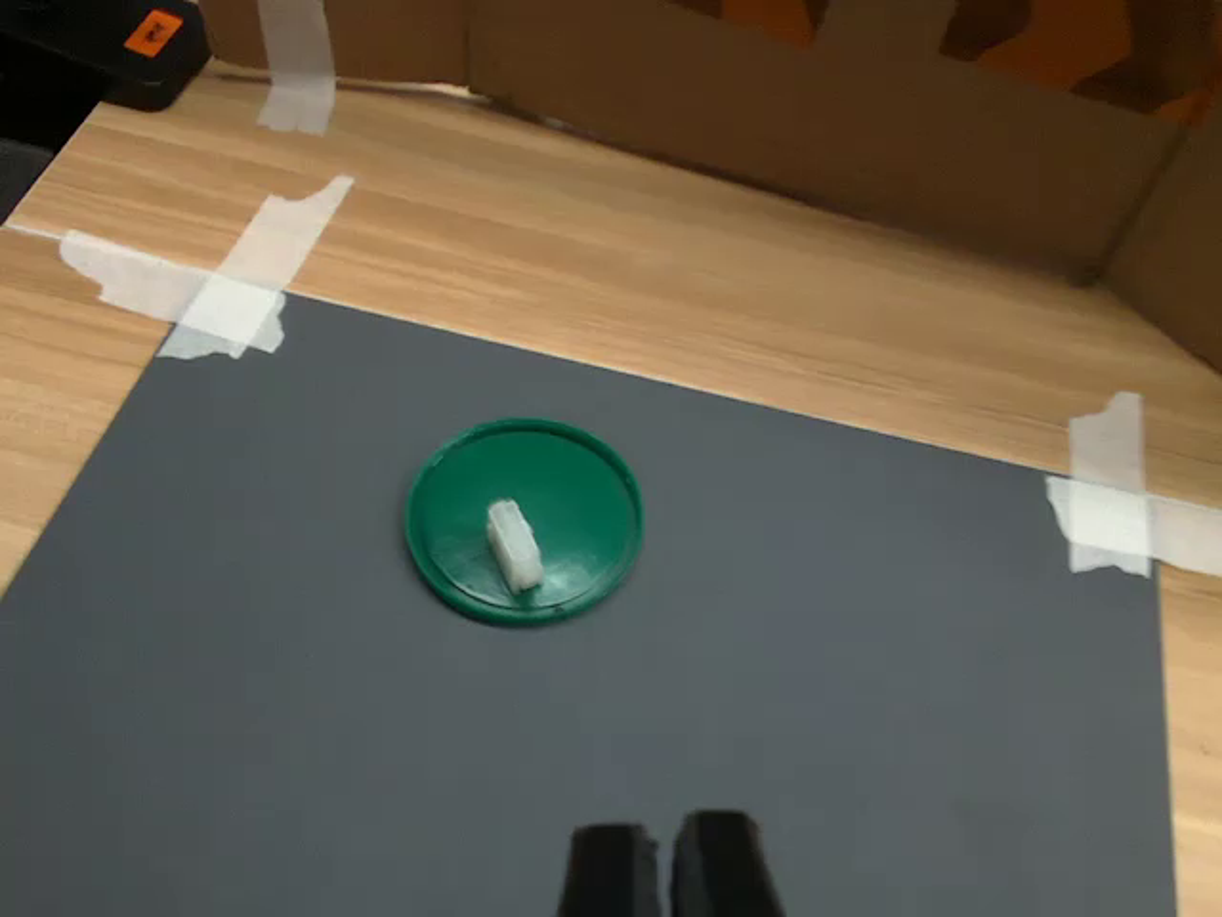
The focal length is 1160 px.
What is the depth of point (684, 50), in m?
0.516
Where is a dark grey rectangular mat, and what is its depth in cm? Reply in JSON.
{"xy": [860, 669], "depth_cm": 41.5}
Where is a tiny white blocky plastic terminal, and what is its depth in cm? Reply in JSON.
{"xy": [512, 541], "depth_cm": 40.6}
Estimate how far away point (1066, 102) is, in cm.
47.8
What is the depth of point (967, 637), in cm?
42.6
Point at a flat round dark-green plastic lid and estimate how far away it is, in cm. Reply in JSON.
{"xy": [583, 469], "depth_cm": 45.2}
